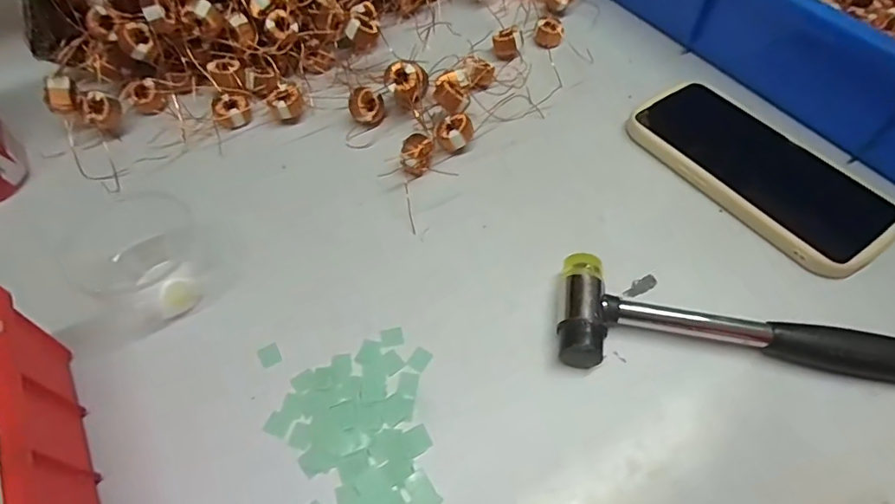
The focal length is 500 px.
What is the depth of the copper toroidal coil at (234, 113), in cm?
37.1
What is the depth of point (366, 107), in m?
0.353
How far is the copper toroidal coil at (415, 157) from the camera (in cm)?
33.0
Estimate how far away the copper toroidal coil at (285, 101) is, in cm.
36.1
